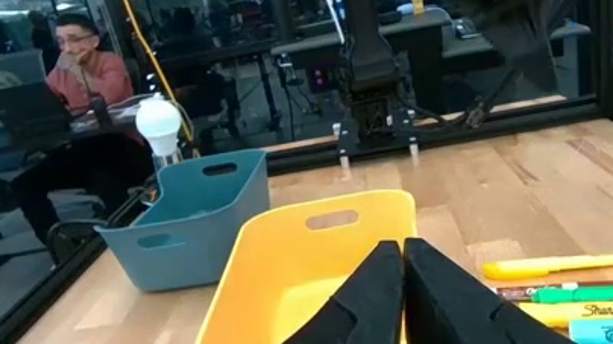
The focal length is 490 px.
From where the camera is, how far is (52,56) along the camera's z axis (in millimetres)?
3411

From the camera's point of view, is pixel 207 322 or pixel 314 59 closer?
pixel 207 322

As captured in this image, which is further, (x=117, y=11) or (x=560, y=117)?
(x=117, y=11)

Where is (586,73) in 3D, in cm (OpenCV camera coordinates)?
(43.9, -15.5, 72.7)

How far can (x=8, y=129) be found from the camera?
2.305 m

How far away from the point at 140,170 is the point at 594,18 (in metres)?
2.553

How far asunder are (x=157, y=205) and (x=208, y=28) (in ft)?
10.217

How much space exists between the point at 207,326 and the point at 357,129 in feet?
1.813

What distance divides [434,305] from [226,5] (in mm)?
3649

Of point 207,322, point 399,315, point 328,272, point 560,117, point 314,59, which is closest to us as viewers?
point 399,315

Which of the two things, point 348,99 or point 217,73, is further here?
point 217,73

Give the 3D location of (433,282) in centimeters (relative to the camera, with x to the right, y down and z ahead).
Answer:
(2.1, 1.8, 7.9)

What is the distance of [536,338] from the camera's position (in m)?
0.059

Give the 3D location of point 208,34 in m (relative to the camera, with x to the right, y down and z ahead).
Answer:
(-0.673, -0.967, 3.532)

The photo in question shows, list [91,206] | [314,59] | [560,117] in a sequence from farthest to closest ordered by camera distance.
[91,206] → [314,59] → [560,117]

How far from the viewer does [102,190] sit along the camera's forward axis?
295.3cm

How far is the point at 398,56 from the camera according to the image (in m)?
0.731

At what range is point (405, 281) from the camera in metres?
0.086

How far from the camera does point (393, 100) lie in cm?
74.1

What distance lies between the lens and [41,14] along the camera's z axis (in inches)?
142.43

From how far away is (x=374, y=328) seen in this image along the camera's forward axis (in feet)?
0.210

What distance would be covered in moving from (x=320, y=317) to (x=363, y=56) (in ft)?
2.186

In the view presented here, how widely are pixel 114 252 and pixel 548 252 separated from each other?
408mm
